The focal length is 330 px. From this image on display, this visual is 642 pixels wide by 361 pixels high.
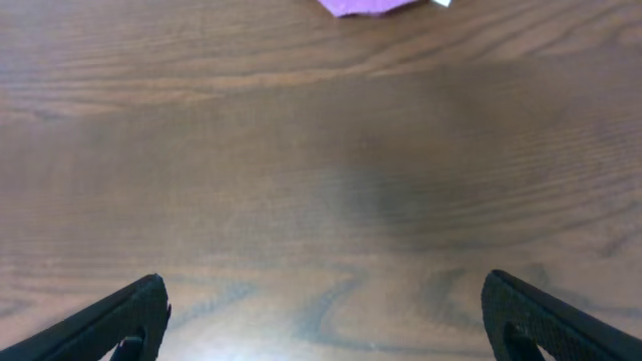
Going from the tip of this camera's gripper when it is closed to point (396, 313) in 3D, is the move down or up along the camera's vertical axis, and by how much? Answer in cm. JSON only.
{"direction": "down", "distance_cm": 6.3}

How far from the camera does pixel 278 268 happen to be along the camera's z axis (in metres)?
0.257

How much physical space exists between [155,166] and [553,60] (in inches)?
14.69

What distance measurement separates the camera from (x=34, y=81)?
1.162 feet

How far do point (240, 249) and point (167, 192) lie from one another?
89mm

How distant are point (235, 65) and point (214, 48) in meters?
0.035

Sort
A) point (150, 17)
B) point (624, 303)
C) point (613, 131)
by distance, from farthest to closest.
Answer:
1. point (150, 17)
2. point (613, 131)
3. point (624, 303)

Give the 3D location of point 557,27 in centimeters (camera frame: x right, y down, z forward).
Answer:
(22.2, -14.1, 29.9)

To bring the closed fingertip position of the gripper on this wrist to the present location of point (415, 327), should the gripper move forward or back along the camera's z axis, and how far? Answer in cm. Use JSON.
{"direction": "forward", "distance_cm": 13.7}

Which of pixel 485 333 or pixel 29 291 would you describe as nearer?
pixel 485 333

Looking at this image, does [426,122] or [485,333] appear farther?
[426,122]

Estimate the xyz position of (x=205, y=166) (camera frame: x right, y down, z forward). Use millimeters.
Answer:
(-102, -11, 294)

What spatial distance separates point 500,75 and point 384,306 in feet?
0.737

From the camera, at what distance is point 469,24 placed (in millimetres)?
312

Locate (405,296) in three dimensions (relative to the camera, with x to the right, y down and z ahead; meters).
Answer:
(0.065, 0.086, 0.239)

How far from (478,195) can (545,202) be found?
0.049 metres

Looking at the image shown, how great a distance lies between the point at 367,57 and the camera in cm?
31.3

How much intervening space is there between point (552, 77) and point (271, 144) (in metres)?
0.255

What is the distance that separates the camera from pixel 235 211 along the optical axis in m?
0.277

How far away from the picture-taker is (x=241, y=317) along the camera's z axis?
0.248m

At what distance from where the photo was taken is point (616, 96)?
0.887ft

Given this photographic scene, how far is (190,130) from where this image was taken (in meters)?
0.309

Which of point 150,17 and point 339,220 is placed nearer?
point 339,220

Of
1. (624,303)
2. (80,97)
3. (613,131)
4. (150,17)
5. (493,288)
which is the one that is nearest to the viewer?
(493,288)

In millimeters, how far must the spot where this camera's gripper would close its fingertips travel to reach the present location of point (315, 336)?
164

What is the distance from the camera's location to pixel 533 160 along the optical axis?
261 mm

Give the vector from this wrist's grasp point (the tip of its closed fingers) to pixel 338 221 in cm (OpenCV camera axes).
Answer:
(1.7, -0.1, 16.9)
